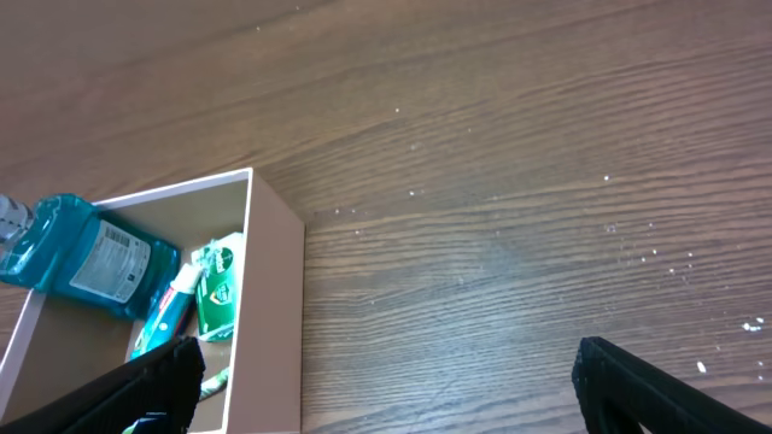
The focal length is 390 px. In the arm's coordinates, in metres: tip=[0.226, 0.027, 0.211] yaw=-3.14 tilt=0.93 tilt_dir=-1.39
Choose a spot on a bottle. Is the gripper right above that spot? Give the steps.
Bottle: pixel (76, 254)
Spot straight below the gripper: (452, 399)
Error right in the image ≈ -0.279 m
Error up in the image ≈ 0.097 m
Image right, in the arm's axes = (cos(yaw), sin(yaw)) = (cos(-3.14), sin(-3.14)) = (-1.000, -0.002)
Image up, in the arm's axes = (-sin(yaw), cos(yaw)) = (0.002, -1.000)
Move = error right · image right + error up · image up = -0.279 · (-1.000, -0.002) + 0.097 · (0.002, -1.000) = (0.279, -0.096) m
New position = tip + move = (0.226, 0.027) + (0.279, -0.096) = (0.505, -0.069) m
Length of the move = √(0.279² + (-0.096)²) = 0.295 m
Lined up (within 0.02 m)? 0.295 ≥ 0.02, so no
